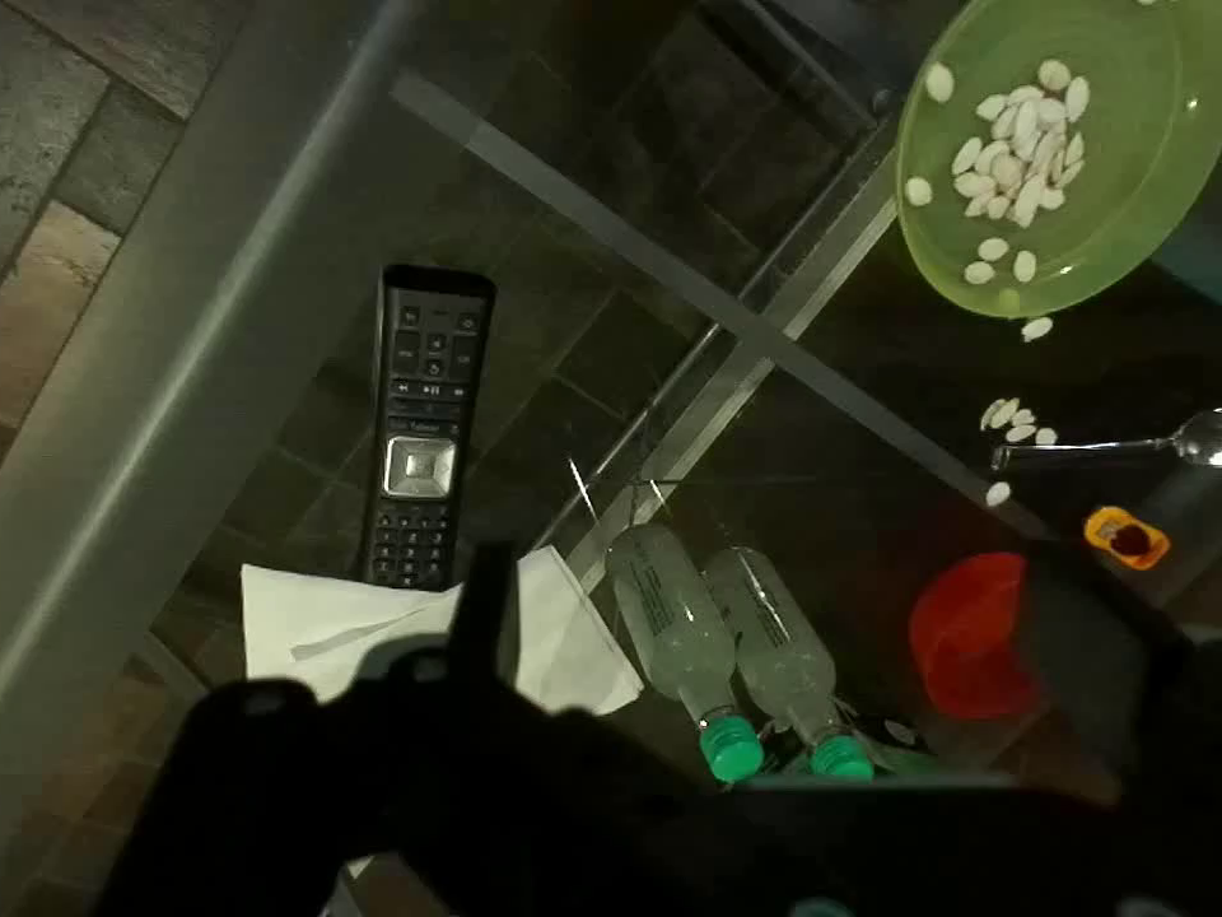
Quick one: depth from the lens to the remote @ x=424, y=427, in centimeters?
45.3 centimeters.
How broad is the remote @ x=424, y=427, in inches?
1.8 inches.
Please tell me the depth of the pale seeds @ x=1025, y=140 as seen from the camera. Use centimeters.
47.0 centimeters.
